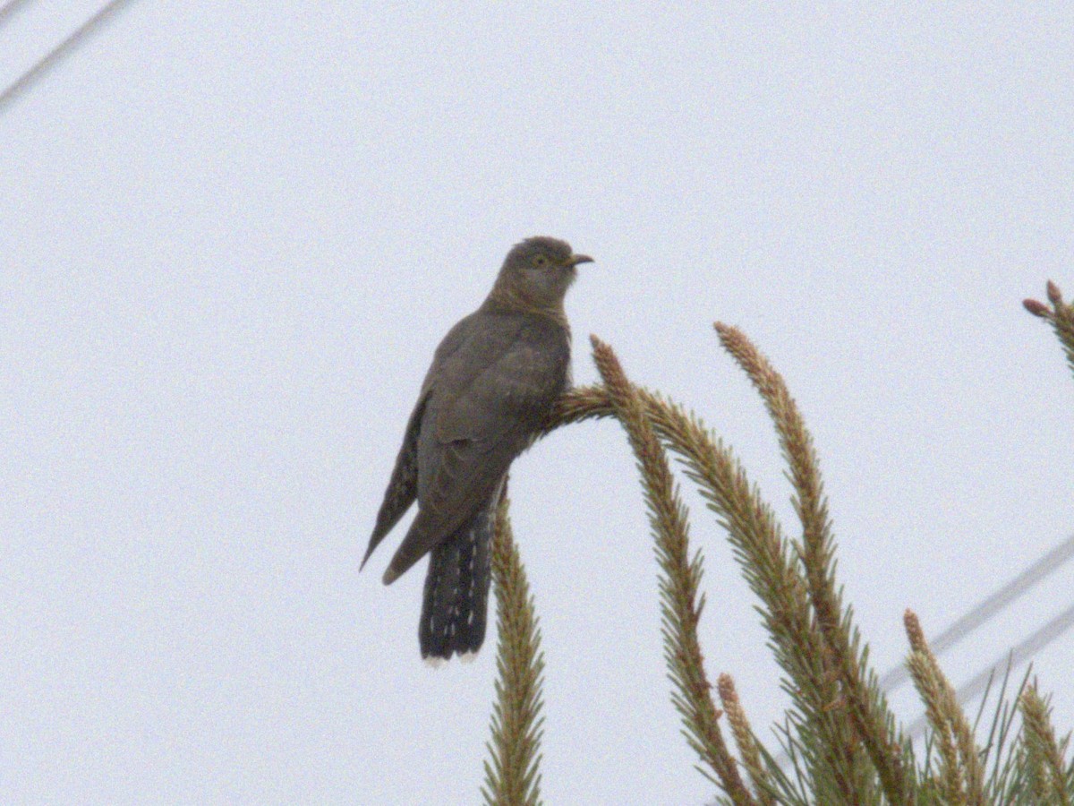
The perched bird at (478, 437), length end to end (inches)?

Approximately 11.8 inches.

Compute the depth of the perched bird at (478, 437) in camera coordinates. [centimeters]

Approximately 131.5 centimeters.

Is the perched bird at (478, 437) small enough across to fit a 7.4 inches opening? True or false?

True.

